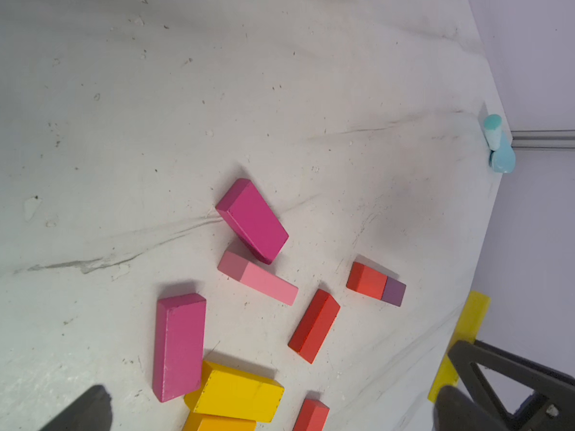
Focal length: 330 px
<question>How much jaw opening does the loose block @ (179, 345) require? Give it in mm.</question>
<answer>About 31mm across.</answer>
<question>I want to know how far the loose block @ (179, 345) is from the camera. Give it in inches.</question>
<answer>Estimated at 8.2in.</answer>
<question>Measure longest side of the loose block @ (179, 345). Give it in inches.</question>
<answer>I make the loose block @ (179, 345) about 2.5in.</answer>
